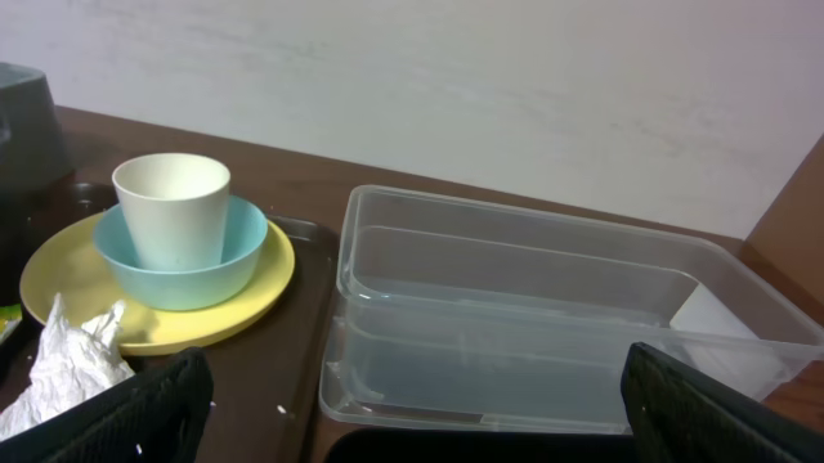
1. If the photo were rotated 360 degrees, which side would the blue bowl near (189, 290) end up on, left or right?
Left
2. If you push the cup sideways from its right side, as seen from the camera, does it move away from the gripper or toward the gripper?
Away from the gripper
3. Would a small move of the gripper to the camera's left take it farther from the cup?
No
